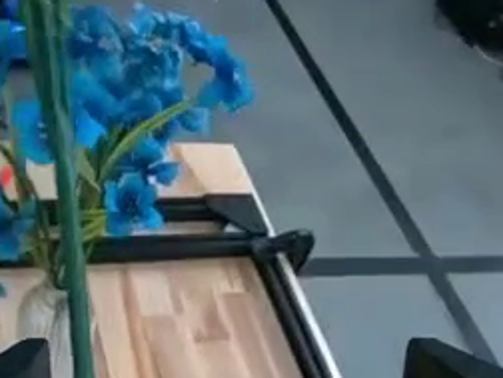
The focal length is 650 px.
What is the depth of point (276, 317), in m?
0.662
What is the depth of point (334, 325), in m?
1.788
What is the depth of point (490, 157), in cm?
255.4
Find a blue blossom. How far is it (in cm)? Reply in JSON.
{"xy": [130, 197], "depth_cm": 32.4}
